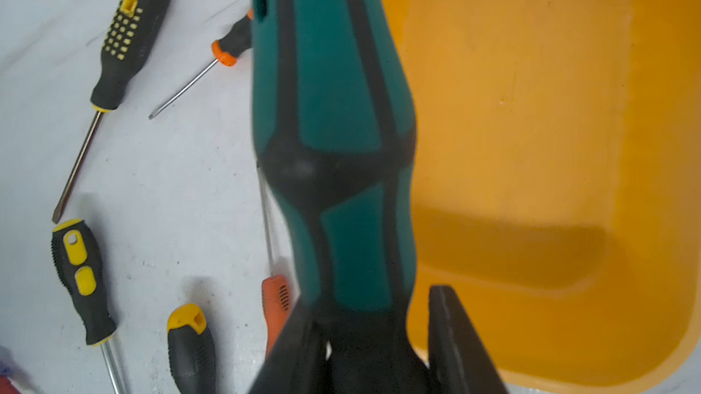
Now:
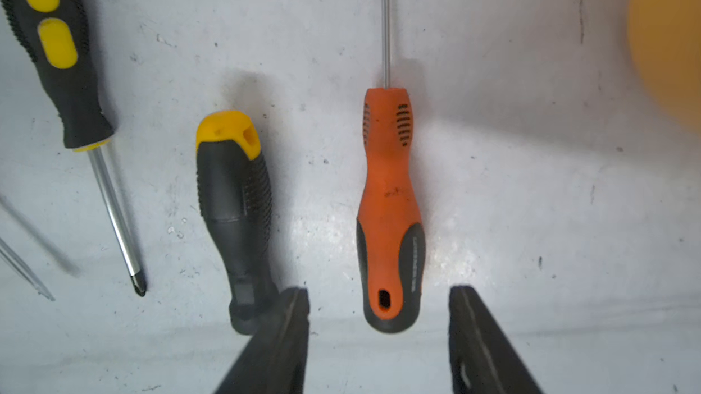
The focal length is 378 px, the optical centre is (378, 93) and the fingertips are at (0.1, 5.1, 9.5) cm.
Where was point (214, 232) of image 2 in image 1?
[179, 385]
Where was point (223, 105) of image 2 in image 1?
[183, 299]
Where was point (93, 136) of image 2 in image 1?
[104, 333]
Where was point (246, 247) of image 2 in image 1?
[199, 392]
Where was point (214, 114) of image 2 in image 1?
[177, 308]
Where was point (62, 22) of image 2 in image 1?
[88, 267]
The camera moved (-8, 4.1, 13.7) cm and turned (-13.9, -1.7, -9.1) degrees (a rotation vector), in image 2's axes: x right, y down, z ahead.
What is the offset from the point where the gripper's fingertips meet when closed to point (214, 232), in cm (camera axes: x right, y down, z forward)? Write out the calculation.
Match in image 1: (179, 385)
Lens distortion: small
Without the rotation = (179, 385) rotated by (13.9, 1.7, 9.1) degrees = (186, 229)
Parallax in x = 186 - 214 = -28 px
Pixels from centre = 186 - 378 = -192 px
Depth = (focal length * move right - pixels from centre * move ahead) / parallax = (378 * (-8) - (-192) * 13.7) / (-28) = (-3024 - (-2630.4)) / (-28) = -393.6 / (-28) = 14.1 cm
Right of the camera ~ -6.2 cm
Down from the camera ~ 4.9 cm
From the fingertips = (right, down, depth) - fingertips = (-6.2, 4.9, 14.1) - (0.1, 5.1, 9.5) = (-6.3, -0.2, 4.6) cm
Would the fingertips close on that exact spot? no
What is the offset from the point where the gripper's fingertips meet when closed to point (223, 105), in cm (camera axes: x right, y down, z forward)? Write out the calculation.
Match in image 1: (183, 299)
Lens distortion: small, but non-square pixels can throw off triangulation
Estimated depth ~ 16.3 cm
Right of the camera = (x - centre x) * depth / focal length = (223 - 378) * 16.3 / 378 = -6.7 cm
Down from the camera = (y - centre y) * depth / focal length = (105 - 93) * 16.3 / 378 = 0.5 cm
From the fingertips = (right, down, depth) - fingertips = (-6.7, 0.5, 16.3) - (0.1, 5.1, 9.5) = (-6.8, -4.6, 6.8) cm
Would the fingertips close on that exact spot? no
